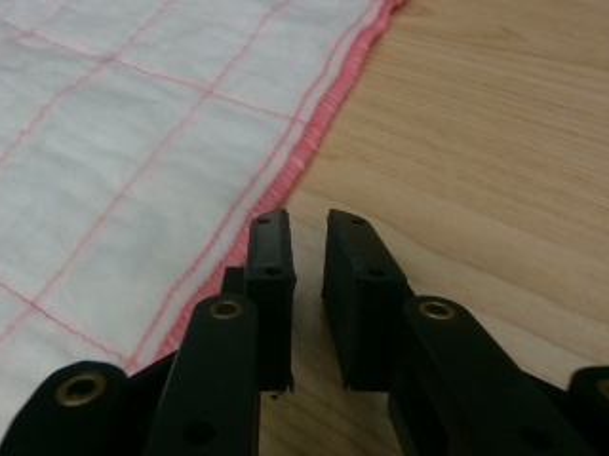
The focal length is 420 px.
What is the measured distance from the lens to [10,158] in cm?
13.6

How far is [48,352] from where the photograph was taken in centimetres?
10.5

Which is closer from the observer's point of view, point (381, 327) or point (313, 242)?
point (381, 327)

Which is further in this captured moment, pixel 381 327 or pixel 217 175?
pixel 217 175

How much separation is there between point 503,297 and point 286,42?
123mm

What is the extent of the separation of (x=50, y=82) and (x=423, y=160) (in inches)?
5.68

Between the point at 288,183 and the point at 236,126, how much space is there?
3.0 cm

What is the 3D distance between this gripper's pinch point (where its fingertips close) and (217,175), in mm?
43

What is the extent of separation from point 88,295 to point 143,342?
22mm

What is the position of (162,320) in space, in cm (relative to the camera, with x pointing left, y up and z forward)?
(4.0, -2.6, 11.2)

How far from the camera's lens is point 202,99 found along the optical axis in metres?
0.149

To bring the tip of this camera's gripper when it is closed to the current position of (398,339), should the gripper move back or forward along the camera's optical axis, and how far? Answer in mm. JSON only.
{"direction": "back", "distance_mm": 38}

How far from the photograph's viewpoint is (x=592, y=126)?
154mm

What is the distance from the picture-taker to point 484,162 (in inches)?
5.69

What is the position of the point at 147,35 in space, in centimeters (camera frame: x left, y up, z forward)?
(6.7, 8.2, 16.9)

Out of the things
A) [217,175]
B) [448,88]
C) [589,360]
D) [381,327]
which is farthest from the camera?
[448,88]

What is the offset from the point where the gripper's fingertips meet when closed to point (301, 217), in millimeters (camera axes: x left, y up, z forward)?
(-1, 10, 18)

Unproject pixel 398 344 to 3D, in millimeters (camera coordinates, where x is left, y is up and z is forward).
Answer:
(-17, -21, 75)

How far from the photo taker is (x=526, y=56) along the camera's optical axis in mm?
173

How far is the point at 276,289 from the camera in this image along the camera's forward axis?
7.5 centimetres

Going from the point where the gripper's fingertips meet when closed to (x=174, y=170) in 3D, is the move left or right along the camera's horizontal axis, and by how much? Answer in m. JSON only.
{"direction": "left", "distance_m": 0.042}

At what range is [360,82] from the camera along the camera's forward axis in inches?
6.43

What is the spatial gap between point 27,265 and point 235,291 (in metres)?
0.077

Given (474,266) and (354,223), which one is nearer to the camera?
(354,223)

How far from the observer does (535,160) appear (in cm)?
14.5

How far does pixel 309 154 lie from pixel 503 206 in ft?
0.209

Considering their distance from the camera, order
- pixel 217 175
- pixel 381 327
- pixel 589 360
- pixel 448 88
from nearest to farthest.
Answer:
pixel 381 327 → pixel 589 360 → pixel 217 175 → pixel 448 88
